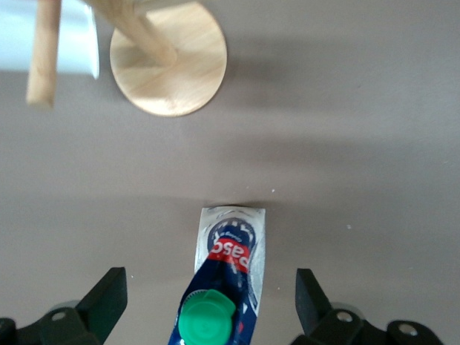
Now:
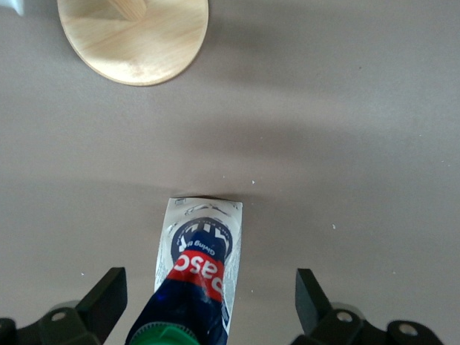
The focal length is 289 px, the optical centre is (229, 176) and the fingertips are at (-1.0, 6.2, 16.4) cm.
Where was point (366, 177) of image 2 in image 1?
[375, 181]
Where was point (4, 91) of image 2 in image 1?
[70, 129]
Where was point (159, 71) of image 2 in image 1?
[190, 104]
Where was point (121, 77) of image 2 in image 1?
[159, 111]
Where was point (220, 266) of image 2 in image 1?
[245, 249]
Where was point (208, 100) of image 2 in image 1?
[230, 123]
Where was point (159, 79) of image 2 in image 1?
[190, 109]
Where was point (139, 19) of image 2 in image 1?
[171, 65]
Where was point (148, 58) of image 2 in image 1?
[180, 94]
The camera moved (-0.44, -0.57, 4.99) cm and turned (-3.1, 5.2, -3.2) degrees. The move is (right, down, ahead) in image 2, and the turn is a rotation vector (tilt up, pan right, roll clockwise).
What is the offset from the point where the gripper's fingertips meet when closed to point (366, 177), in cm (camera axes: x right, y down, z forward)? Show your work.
Same point in image 1: (375, 181)
Lens distortion: small
Corrected for the turn = (375, 181) rotated by (3.1, -5.2, 3.2) degrees = (343, 173)
Disparity in x = 343 − 366 = -23 px
Pixels from centre = 343 − 229 = 114 px
Depth = (focal length × move right − pixels from centre × move ahead) ÷ disparity = (289 × (-0.44) − 114 × 4.99) ÷ (-23) = (-127.16 − 568.86) ÷ (-23) = -696.02 ÷ (-23) = 30.3 cm
Right of the camera = (x − centre x) × depth ÷ focal length = (366 − 229) × 30.3 ÷ 289 = 14.4 cm
Down from the camera = (y − centre y) × depth ÷ focal length = (177 − 176) × 30.3 ÷ 289 = 0.1 cm
From the fingertips = (right, down, depth) − fingertips = (14.4, 0.1, 30.3) − (-1.0, 6.2, 16.4) = (15.4, -6.1, 13.9) cm
Between the fingers? no
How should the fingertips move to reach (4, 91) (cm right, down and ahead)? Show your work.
Same point in image 1: (70, 129)
Lens distortion: small
Corrected for the turn = (70, 129) rotated by (3.1, -5.2, 3.2) degrees = (35, 99)
Disparity in x = 35 − 4 = 31 px
Pixels from centre = 35 − 229 = -194 px
Depth = (focal length × move right − pixels from centre × move ahead) ÷ disparity = (289 × (-0.44) − (-194) × 4.99) ÷ 31 = (-127.16 − (-968.06)) ÷ 31 = 840.9 ÷ 31 = 27.1 cm
Right of the camera ≈ -21.4 cm
Down from the camera ≈ -8.1 cm
From the fingertips = (right, down, depth) − fingertips = (-21.4, -8.1, 27.1) − (-1.0, 6.2, 16.4) = (-20.4, -14.3, 10.7) cm
Between the fingers? no
